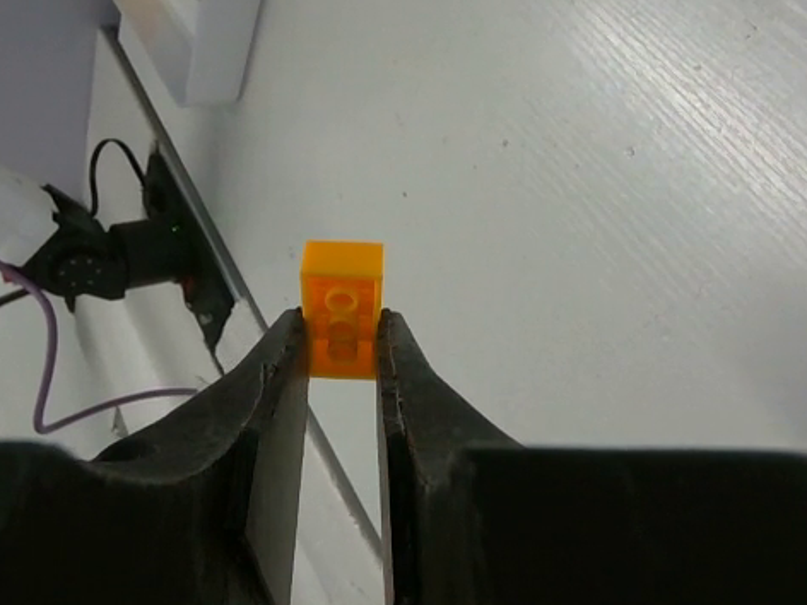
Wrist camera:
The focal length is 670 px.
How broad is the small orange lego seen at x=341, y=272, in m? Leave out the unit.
0.015
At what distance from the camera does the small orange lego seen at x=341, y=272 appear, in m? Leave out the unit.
0.131
